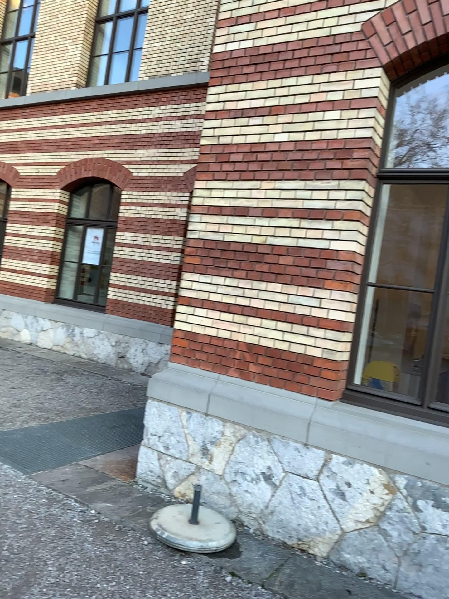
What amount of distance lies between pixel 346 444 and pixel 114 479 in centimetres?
191

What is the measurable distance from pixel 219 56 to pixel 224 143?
30.2 inches

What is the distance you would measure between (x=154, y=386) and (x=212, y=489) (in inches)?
36.8

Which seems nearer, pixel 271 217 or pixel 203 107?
pixel 271 217

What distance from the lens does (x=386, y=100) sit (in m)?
3.60

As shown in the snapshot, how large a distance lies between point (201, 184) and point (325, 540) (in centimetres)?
284

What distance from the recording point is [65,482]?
3.89 m

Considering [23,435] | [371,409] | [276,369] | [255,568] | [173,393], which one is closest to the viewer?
[255,568]

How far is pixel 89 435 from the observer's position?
16.4 feet

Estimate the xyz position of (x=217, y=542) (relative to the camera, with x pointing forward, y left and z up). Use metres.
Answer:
(3.15, 0.04, -1.59)

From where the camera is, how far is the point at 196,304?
4078 mm

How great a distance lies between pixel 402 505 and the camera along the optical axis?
307cm

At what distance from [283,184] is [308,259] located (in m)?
0.62

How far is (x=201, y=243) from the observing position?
13.5 feet

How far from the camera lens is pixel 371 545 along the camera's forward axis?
3.13m

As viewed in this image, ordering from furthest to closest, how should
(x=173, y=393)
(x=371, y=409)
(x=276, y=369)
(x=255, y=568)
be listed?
(x=173, y=393)
(x=276, y=369)
(x=371, y=409)
(x=255, y=568)

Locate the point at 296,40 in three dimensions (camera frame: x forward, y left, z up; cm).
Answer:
(380, -56, 194)

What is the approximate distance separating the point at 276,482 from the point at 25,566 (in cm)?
165

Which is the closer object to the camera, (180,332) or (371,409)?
(371,409)

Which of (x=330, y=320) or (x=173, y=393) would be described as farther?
(x=173, y=393)

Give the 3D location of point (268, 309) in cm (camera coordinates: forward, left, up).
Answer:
(373, -34, -12)

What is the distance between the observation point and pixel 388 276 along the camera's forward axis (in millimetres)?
4066

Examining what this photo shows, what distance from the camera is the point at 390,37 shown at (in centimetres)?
345
